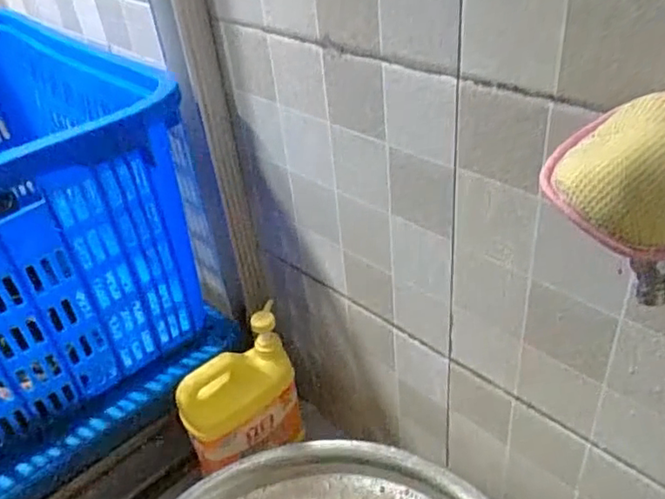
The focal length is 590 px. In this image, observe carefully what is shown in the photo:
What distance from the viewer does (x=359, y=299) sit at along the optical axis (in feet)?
2.20

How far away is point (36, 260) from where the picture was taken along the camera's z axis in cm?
60.3

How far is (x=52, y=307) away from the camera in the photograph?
62.9 cm

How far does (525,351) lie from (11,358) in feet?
1.69

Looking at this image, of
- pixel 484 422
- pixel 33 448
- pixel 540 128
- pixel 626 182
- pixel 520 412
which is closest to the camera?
pixel 626 182

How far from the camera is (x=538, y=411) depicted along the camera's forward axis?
0.54 m

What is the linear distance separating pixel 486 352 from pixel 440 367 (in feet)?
0.26

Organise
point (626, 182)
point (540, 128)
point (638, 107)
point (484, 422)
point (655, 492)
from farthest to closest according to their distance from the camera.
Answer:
point (484, 422)
point (655, 492)
point (540, 128)
point (638, 107)
point (626, 182)

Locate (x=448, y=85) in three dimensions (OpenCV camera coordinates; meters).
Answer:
(0.088, -0.124, 0.435)

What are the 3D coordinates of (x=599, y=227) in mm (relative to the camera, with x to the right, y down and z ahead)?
(133, -11, 286)

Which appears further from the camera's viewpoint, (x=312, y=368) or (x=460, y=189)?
(x=312, y=368)

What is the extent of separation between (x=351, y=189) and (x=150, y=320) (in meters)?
0.32

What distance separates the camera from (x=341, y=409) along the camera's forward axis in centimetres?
90.3

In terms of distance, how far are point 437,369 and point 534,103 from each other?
33.3 centimetres

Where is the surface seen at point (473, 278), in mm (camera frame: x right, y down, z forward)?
(130, 27, 533)

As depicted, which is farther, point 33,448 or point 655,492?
point 33,448

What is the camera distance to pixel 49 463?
69.6cm

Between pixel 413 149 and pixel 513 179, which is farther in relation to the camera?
pixel 413 149

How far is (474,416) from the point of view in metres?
0.62

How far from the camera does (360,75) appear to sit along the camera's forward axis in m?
0.51

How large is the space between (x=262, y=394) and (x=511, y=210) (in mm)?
434

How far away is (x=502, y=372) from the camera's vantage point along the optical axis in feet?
1.81

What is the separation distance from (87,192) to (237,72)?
7.95 inches
